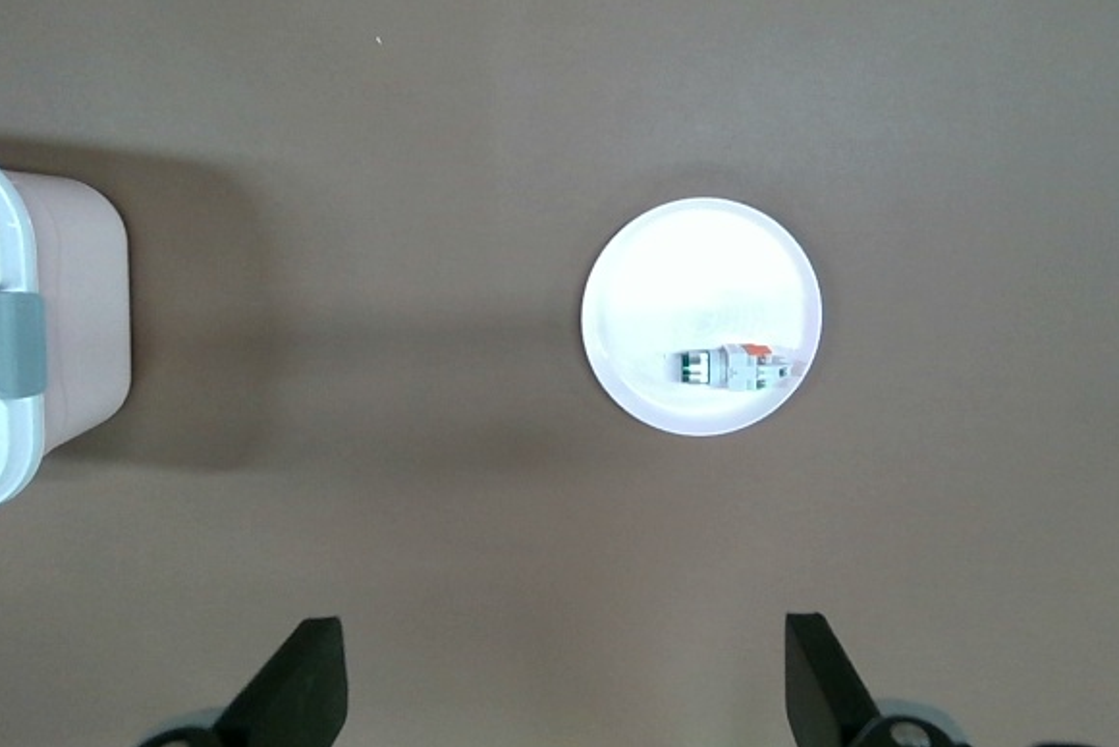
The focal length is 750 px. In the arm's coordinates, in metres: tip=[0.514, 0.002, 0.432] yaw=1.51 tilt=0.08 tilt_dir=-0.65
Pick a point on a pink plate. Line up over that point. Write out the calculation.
Pink plate: at (701, 275)
Spot straight below the gripper: (619, 329)
Offset right in the image ~ 0.064 m
Offset up in the image ~ 0.042 m
Image right, in the arm's axes = (cos(yaw), sin(yaw)) = (cos(1.51), sin(1.51)) = (0.061, 0.998)
Image up, in the arm's axes = (-sin(yaw), cos(yaw)) = (-0.998, 0.061)
Move = offset right * image right + offset up * image up = 0.064 * (0.061, 0.998) + 0.042 * (-0.998, 0.061) = (-0.038, 0.066) m
Target = tip + move = (0.514, 0.002) + (-0.038, 0.066) = (0.476, 0.068) m
Length of the move = sqrt((-0.038)**2 + 0.066**2) = 0.076 m
Lined up before moving (within 0.02 m)? 0.076 >= 0.02, so no
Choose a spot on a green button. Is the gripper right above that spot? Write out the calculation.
Green button: at (730, 367)
Spot straight below the gripper: (619, 329)
Offset right in the image ~ 0.084 m
Offset up in the image ~ -0.025 m
Image right, in the arm's axes = (cos(yaw), sin(yaw)) = (cos(1.51), sin(1.51)) = (0.061, 0.998)
Image up, in the arm's axes = (-sin(yaw), cos(yaw)) = (-0.998, 0.061)
Move = offset right * image right + offset up * image up = 0.084 * (0.061, 0.998) + (-0.025) * (-0.998, 0.061) = (0.030, 0.082) m
Target = tip + move = (0.514, 0.002) + (0.030, 0.082) = (0.544, 0.084) m
Length of the move = sqrt(0.030**2 + 0.082**2) = 0.087 m
Lined up (within 0.02 m)? 0.087 >= 0.02, so no
